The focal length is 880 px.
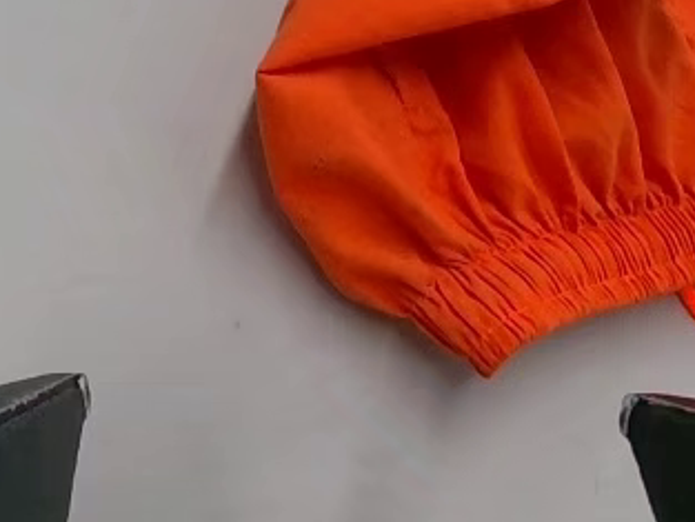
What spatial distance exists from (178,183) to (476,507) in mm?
98

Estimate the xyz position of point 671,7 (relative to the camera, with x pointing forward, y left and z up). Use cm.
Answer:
(24.5, -8.6, 6.7)

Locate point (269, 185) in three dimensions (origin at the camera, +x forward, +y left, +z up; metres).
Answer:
(0.206, 0.018, 0.017)

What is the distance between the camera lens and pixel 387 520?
0.182m

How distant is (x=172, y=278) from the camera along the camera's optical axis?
18.6 cm

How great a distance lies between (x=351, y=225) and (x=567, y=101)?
6.3 cm

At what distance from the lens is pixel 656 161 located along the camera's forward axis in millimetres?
222

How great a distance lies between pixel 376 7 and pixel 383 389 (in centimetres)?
8.1

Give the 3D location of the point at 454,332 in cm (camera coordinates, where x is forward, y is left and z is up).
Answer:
(18.6, -2.2, -1.5)

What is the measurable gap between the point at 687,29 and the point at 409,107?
99 millimetres

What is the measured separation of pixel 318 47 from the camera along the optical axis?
0.181m

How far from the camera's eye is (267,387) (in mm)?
184

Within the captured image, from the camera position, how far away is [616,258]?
209 mm

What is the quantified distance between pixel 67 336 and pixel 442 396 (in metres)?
0.086

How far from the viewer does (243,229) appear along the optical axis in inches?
7.82

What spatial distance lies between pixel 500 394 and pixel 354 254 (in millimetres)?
56

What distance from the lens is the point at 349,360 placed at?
19.7 centimetres

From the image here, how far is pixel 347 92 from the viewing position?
18.6cm
